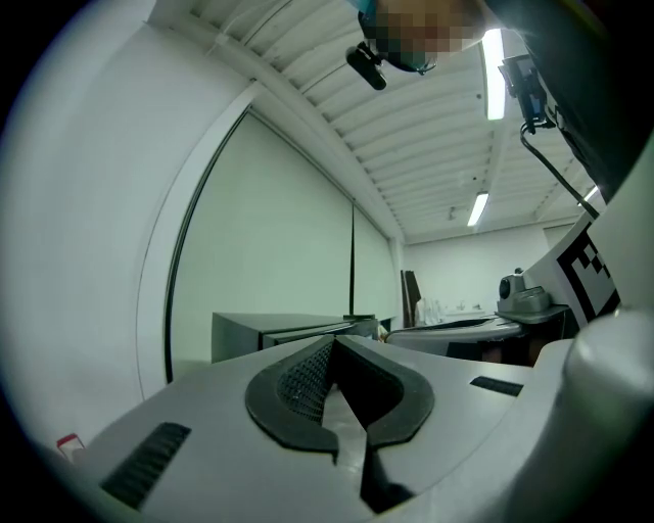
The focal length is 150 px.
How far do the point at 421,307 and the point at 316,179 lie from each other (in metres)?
2.873

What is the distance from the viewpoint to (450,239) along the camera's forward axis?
333.1 centimetres

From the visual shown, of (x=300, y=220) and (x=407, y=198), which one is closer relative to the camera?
(x=300, y=220)

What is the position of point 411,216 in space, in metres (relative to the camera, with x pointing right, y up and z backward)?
(1.721, 0.951, -2.932)

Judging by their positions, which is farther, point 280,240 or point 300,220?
point 300,220

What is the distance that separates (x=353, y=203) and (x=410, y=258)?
2435 millimetres

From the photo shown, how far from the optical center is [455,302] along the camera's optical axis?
295.8 centimetres

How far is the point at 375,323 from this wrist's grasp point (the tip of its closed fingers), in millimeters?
410

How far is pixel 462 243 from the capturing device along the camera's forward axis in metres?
3.149

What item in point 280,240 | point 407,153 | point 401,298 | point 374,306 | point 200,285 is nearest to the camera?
point 200,285

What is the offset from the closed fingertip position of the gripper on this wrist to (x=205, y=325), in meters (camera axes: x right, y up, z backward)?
(-0.631, -0.271, -0.517)

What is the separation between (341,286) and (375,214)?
5.154 ft

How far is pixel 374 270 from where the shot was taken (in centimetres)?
246.8

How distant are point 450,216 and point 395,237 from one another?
1.282m

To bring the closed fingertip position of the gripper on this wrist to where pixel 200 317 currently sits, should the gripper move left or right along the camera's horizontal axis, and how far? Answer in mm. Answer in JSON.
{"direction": "left", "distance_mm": 648}

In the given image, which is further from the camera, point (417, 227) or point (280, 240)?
point (417, 227)

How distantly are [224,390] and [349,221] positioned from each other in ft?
7.038

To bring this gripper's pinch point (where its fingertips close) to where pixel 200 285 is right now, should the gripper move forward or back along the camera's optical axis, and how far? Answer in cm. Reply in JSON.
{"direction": "forward", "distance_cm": 53.5}

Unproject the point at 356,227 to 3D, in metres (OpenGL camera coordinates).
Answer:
(0.393, 0.494, -2.172)

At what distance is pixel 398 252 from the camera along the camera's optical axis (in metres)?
3.261

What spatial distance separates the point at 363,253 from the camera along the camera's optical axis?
2227mm

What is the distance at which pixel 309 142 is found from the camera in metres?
1.372

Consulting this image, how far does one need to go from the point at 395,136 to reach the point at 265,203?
169.0 cm

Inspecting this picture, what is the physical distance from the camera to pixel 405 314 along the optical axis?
2891mm

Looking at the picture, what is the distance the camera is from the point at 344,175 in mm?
1813

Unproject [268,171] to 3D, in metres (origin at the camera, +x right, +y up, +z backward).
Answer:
(-0.476, 0.712, -1.066)

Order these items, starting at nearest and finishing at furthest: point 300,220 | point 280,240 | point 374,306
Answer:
point 280,240 → point 300,220 → point 374,306
